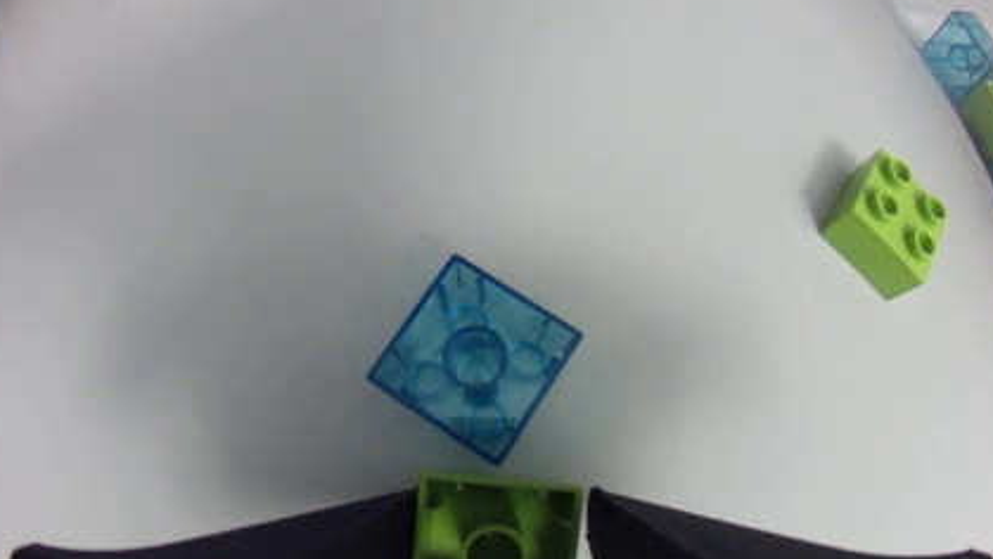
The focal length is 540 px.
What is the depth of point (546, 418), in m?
0.13
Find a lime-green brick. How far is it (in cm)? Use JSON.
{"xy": [882, 226], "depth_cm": 12.0}
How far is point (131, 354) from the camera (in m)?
0.12
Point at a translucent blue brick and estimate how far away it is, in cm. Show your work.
Pixel: (472, 361)
Edge pixels: (431, 422), (517, 294)
Apparent span = √((517 - 431)² + (422 - 294)²) = 154 px
True span ≈ 3.1 cm
Distance from the camera = focal length × true span / apparent span = 540 × 3.1 / 154 = 10.9 cm
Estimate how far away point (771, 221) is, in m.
0.14
